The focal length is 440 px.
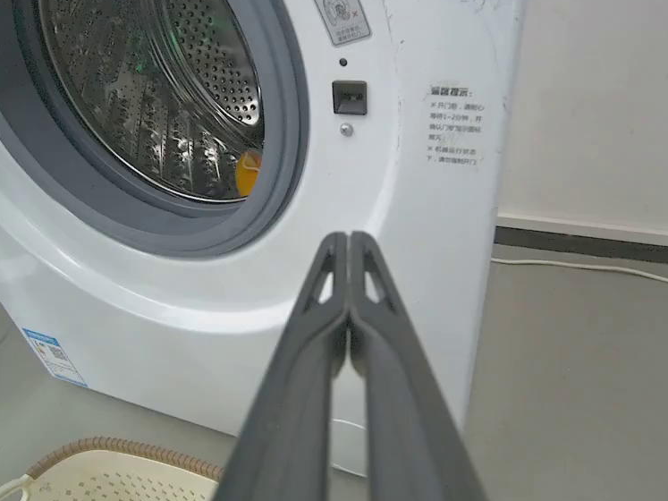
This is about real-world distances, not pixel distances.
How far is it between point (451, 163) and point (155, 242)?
11.94 inches

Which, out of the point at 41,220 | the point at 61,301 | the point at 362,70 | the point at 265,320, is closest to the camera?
the point at 362,70

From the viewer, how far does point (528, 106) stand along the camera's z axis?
2.355ft

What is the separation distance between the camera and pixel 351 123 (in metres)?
0.284

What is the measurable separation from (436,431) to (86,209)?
1.538ft

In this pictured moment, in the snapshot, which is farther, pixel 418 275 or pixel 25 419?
pixel 25 419

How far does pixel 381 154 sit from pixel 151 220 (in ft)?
0.923

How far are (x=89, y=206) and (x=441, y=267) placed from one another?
35.2 cm

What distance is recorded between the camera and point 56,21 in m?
0.429

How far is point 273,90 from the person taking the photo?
285 mm

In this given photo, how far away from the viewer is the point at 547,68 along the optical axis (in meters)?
0.673

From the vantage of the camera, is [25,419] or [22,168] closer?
[22,168]

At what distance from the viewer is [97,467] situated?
1.553 feet

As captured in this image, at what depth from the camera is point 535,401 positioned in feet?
2.049

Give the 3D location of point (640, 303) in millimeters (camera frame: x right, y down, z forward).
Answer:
(519, 90, 734)

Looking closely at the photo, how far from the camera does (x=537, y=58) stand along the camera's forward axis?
2.198 ft

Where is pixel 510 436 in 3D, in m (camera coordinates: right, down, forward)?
(0.233, 0.245, 0.590)

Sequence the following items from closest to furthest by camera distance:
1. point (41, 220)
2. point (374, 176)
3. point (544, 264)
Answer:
1. point (374, 176)
2. point (41, 220)
3. point (544, 264)

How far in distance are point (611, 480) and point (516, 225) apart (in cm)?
46.3

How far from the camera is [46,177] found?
43.1cm

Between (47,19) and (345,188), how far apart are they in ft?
1.213

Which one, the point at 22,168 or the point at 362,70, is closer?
the point at 362,70

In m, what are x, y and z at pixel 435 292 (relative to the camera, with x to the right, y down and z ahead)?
(0.073, 0.030, 0.320)
